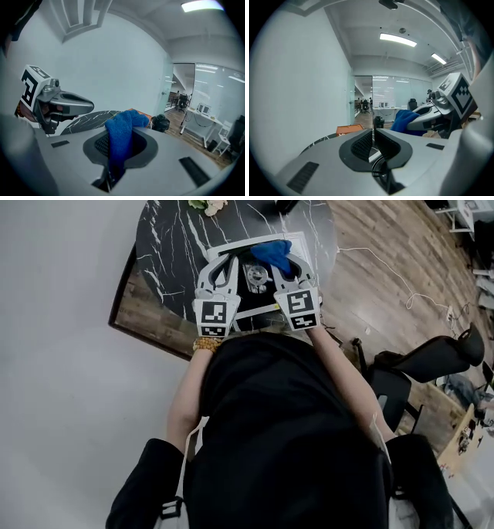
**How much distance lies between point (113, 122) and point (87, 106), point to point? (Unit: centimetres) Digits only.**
9.4

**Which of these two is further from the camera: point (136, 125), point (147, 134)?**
point (136, 125)

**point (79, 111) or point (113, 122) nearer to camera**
point (113, 122)

